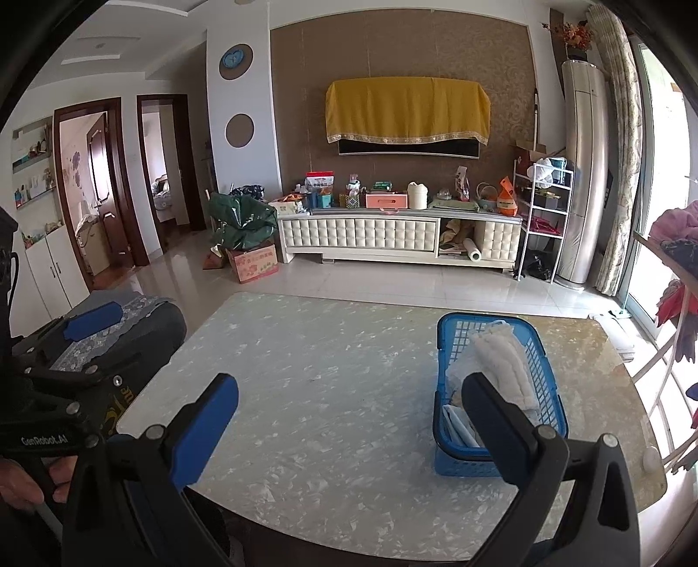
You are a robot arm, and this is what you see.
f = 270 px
Along the camera's viewing axis, the towel at pixel [502, 362] is 335 millimeters out.
Along the camera's viewing axis, point [569, 260] is 1366 millimeters out.
Of the two, point [261, 384] and point [235, 217], the farther is point [235, 217].
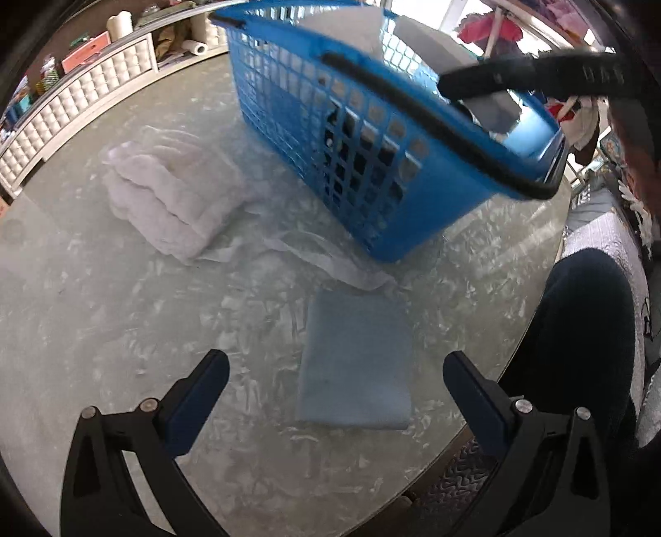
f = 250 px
Along the camera's viewing axis, the blue plastic basket at pixel [314, 124] is 114 millimeters out.
Along the camera's viewing axis, the folded white fluffy cloth at pixel [165, 198] is 145 millimeters out.
Of the two, point [258, 235] and point [229, 412], the farther is point [258, 235].
